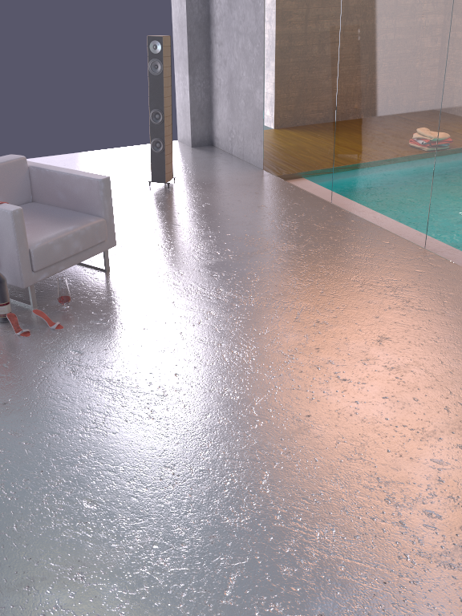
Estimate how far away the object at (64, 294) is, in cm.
482.8
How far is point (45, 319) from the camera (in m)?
4.61
